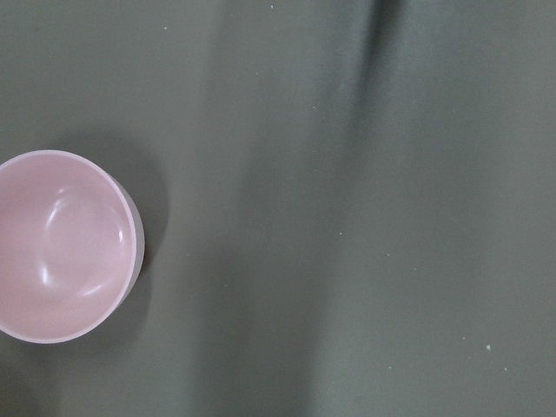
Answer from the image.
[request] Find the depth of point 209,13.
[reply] 33 centimeters
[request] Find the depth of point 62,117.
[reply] 34 centimeters
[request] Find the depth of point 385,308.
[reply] 30 centimeters
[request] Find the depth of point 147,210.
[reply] 33 centimeters
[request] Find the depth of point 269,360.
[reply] 31 centimeters
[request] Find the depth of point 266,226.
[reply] 32 centimeters
